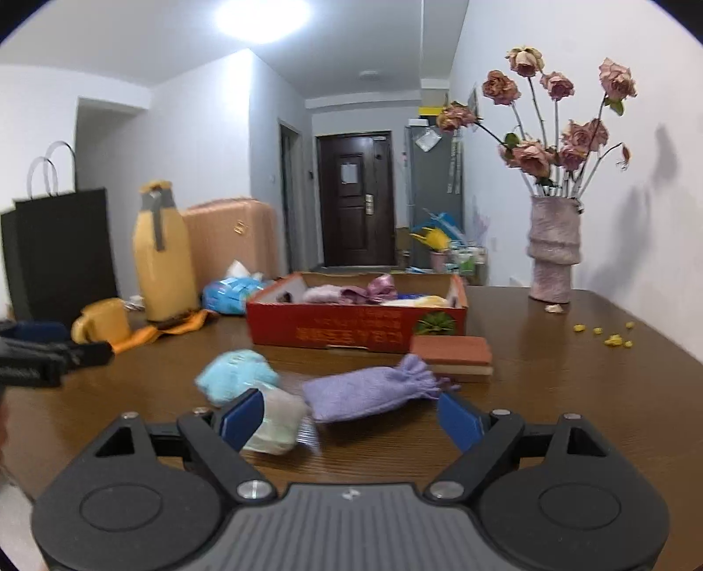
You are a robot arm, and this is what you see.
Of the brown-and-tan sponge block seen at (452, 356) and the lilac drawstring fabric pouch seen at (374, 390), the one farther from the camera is the brown-and-tan sponge block.
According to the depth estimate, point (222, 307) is 642 mm from the camera.
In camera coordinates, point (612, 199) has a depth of 589 mm.
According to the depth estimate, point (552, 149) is 505 mm from the camera.
